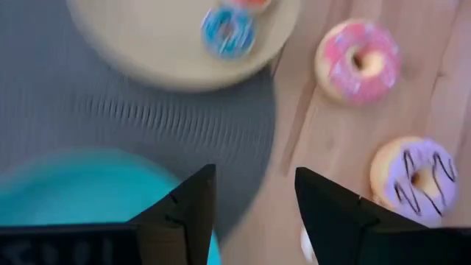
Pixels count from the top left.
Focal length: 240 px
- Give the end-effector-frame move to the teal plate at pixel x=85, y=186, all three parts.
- Left: 128 millimetres / down: 44 millimetres / forward: 62 millimetres
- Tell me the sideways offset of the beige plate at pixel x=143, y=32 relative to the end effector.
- Left: 91 millimetres
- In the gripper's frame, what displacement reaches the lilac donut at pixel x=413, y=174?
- Right: 156 millimetres / down: 55 millimetres / forward: 102 millimetres
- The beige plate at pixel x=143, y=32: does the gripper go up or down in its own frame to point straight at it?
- Up
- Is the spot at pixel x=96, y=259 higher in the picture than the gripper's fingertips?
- No
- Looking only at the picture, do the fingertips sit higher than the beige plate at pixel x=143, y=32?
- No
